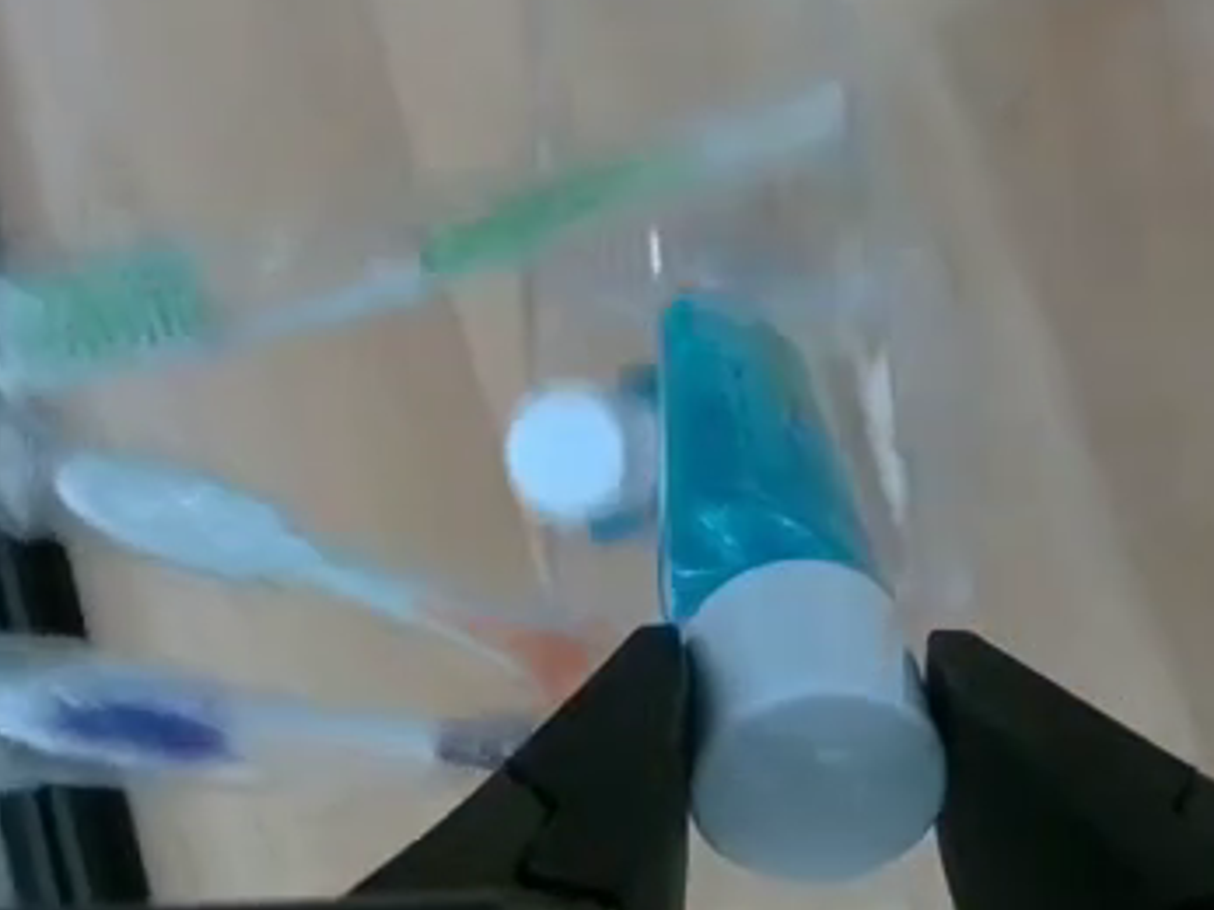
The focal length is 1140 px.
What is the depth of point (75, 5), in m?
0.355
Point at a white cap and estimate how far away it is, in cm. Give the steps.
Position in the image: (820, 778)
Opposite edges: (805, 560), (823, 878)
Size in the image = √((823 − 805)² + (878 − 560)²) = 319 px
Actual size ≈ 2.7 cm
Distance from the camera = focal length × actual size / size in the image = 1140 × 2.7 / 319 = 9.6 cm
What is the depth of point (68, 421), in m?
0.353
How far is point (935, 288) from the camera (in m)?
0.261
